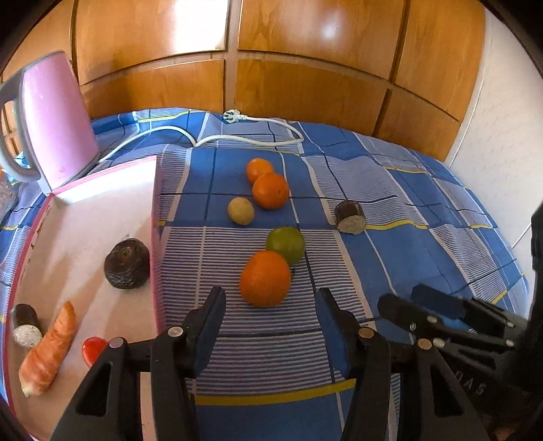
Which way would a fan aimed from the small yellow fruit seen at 240,210 at the dark cut roll push the air, left or right as seen by the camera? Right
If things can only be pushed leftward in the camera's view, which of the dark cut roll or the small yellow fruit seen at 240,210 should be pushed to widen the gap between them? The small yellow fruit
